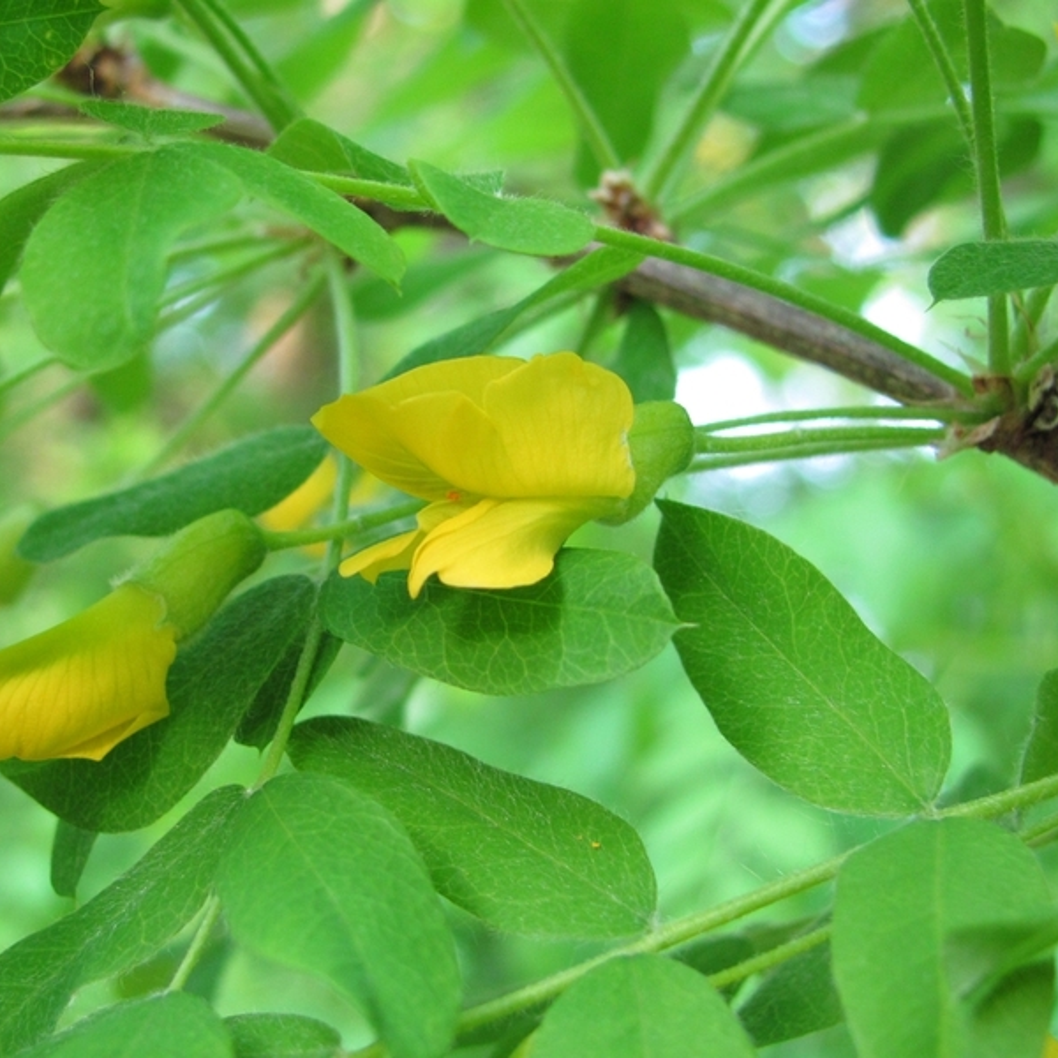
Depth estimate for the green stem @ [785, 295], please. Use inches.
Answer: 4.4in
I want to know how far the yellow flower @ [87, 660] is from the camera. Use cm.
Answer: 11.0cm
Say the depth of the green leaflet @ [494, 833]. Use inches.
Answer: 4.2in
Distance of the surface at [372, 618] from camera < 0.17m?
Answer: yes
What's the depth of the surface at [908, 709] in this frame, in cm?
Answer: 10.8cm
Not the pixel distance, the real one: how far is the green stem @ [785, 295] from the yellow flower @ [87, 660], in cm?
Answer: 4.5cm
